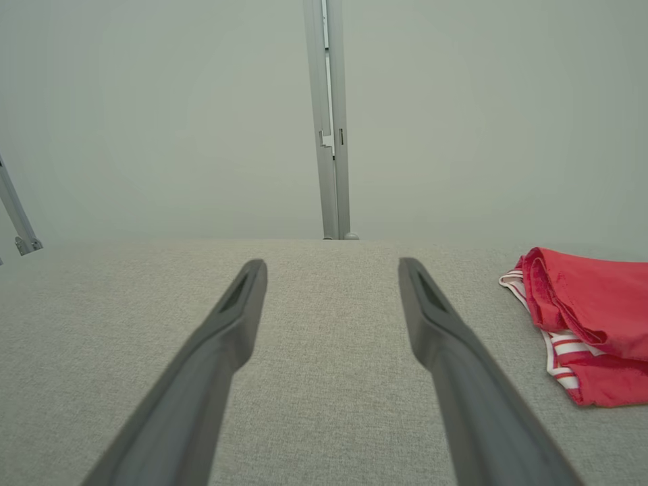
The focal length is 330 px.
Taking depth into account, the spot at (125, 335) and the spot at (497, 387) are 37.7 centimetres apart.
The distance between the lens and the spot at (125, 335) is 34.7 centimetres.
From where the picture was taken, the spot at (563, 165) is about 71.5 centimetres away.
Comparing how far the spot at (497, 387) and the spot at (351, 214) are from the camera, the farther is the spot at (351, 214).
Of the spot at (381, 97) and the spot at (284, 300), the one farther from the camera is the spot at (381, 97).
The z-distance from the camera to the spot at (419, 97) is 71.8 centimetres.
